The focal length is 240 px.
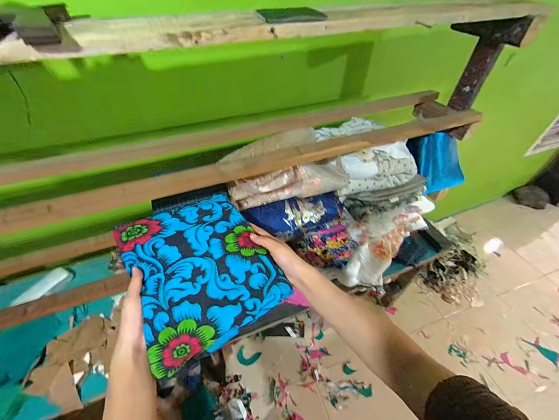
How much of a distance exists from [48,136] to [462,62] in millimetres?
1167

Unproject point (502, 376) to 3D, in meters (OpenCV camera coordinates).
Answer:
(1.010, 0.754, 1.091)

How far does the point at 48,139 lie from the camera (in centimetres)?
65.2

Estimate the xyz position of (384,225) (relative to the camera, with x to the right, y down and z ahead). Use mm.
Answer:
(277, 41, 633)

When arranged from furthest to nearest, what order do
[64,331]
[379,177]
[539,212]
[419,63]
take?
[539,212], [419,63], [64,331], [379,177]

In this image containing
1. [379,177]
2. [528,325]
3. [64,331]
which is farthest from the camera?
[528,325]

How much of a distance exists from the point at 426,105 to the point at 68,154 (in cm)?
111.6

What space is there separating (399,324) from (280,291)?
1231 millimetres

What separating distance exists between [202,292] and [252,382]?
3.250 ft

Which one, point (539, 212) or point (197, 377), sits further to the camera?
point (539, 212)

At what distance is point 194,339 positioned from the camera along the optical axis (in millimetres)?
325

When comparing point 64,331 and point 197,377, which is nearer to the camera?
point 64,331

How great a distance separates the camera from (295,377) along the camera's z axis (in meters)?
1.120

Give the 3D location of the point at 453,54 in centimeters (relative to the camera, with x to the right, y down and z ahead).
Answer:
(50.9, -45.3, 70.3)

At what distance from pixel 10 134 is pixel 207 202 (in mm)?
551

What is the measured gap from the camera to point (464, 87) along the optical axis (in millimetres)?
702

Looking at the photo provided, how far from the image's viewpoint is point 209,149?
0.660 meters

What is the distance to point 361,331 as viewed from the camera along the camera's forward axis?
0.362 meters

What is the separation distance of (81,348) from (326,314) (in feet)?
2.264

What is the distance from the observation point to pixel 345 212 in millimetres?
648

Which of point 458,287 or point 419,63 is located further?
point 458,287

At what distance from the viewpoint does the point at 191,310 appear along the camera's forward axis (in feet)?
1.120

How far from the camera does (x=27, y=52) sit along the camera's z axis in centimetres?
26.5
